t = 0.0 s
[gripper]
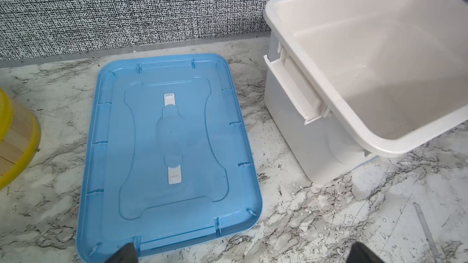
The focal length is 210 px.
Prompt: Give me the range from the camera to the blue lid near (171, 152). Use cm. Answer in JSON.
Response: {"value_cm": 34.6}

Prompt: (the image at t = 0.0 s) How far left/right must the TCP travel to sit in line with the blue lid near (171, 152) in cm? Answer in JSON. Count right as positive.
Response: {"right_cm": -11.0}

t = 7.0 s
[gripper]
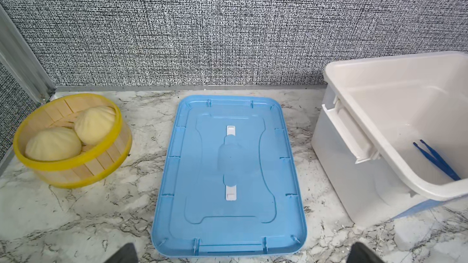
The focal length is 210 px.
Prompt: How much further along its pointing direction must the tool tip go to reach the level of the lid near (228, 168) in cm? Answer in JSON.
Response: {"value_cm": 28.0}

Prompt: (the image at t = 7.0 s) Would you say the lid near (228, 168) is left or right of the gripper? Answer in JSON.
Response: {"value": "left"}

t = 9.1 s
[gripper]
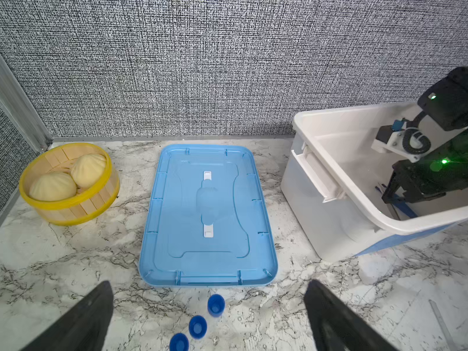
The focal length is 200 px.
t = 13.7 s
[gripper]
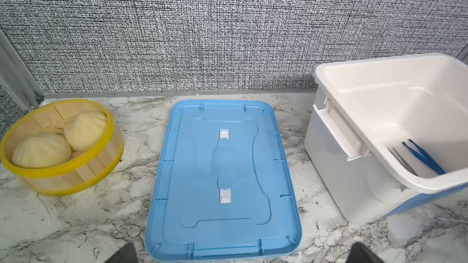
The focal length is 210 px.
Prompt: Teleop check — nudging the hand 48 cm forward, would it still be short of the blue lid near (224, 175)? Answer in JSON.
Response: {"value": false}

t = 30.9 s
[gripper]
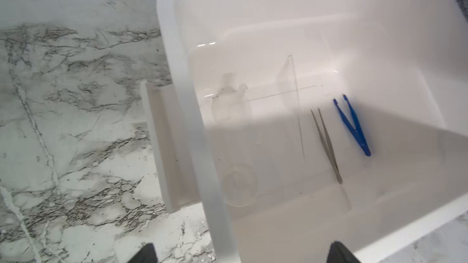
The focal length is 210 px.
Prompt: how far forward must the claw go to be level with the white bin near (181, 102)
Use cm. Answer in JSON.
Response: {"value_cm": 7.6}

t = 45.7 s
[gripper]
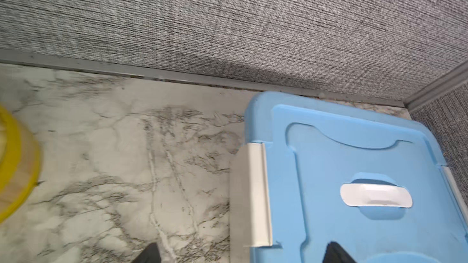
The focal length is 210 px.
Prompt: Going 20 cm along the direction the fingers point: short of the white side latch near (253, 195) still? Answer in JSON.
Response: {"value": false}

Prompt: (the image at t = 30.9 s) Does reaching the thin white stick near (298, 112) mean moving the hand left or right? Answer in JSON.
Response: {"value": "right"}

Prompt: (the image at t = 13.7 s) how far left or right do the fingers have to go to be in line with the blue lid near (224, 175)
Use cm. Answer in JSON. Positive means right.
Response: {"right_cm": -2.8}

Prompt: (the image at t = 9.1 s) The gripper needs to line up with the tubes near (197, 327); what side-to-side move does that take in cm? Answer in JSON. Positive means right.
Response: {"right_cm": -0.8}

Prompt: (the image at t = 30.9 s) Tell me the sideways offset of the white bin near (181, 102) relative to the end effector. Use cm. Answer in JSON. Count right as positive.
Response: {"right_cm": -3.8}

